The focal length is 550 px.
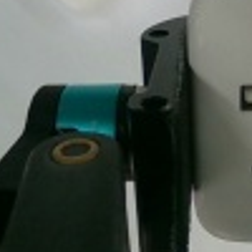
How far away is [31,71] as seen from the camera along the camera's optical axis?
1.110 ft

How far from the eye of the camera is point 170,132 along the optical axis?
0.270ft

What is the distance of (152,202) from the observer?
8.9cm

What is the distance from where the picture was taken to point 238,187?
10.6cm

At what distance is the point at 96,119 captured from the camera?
0.092 metres

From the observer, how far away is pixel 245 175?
103 mm

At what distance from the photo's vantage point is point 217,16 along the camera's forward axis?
0.089 meters

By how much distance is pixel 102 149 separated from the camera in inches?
3.01

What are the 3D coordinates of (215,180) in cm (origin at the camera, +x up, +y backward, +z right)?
(-1.0, -10.5, 1.7)

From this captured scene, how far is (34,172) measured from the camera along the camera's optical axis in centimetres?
7.3
